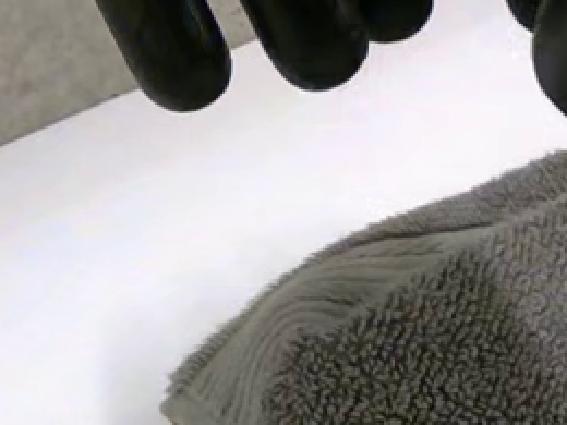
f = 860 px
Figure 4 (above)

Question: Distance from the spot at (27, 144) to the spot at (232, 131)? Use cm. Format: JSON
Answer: {"value_cm": 15.5}

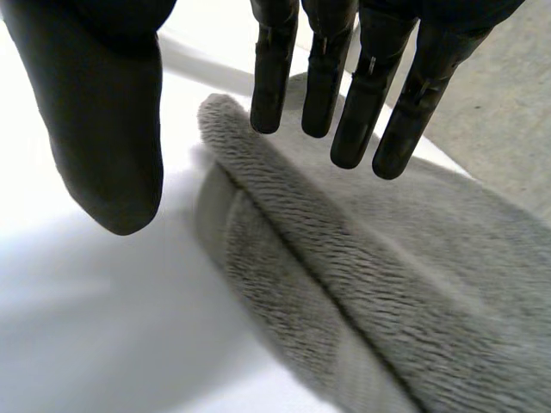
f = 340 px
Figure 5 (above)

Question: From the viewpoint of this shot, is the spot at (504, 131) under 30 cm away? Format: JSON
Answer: {"value": false}

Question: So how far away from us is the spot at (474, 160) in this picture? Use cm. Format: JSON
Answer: {"value_cm": 64.0}

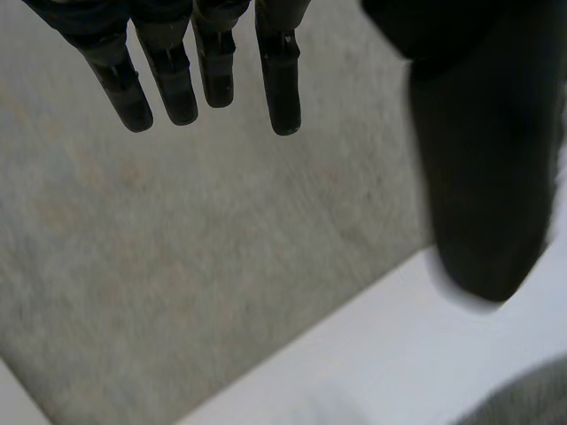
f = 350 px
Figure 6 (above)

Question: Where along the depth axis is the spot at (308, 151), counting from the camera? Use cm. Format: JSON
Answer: {"value_cm": 64.8}

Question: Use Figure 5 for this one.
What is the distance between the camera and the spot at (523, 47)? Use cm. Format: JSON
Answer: {"value_cm": 58.2}

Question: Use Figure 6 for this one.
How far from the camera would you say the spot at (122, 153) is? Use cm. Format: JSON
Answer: {"value_cm": 58.2}

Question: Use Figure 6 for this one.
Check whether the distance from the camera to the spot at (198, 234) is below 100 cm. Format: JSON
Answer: {"value": true}

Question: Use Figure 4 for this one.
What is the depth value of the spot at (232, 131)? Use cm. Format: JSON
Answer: {"value_cm": 49.5}

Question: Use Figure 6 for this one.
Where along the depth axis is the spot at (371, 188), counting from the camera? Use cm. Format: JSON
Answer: {"value_cm": 67.5}

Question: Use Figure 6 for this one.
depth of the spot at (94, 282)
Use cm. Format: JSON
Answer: {"value_cm": 57.6}

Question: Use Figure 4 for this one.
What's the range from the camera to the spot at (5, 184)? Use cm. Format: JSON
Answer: {"value_cm": 53.2}

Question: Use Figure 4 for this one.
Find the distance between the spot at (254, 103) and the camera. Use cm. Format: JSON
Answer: {"value_cm": 51.8}

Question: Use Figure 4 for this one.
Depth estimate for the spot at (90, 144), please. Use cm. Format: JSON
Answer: {"value_cm": 54.4}

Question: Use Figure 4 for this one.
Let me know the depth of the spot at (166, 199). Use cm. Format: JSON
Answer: {"value_cm": 45.0}

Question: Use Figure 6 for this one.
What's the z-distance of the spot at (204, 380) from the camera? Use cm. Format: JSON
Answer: {"value_cm": 61.4}

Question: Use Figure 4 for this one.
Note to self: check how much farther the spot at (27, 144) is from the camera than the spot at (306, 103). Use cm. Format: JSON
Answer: {"value_cm": 8.4}

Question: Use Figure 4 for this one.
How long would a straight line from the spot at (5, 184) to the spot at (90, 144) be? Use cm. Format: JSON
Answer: {"value_cm": 5.1}

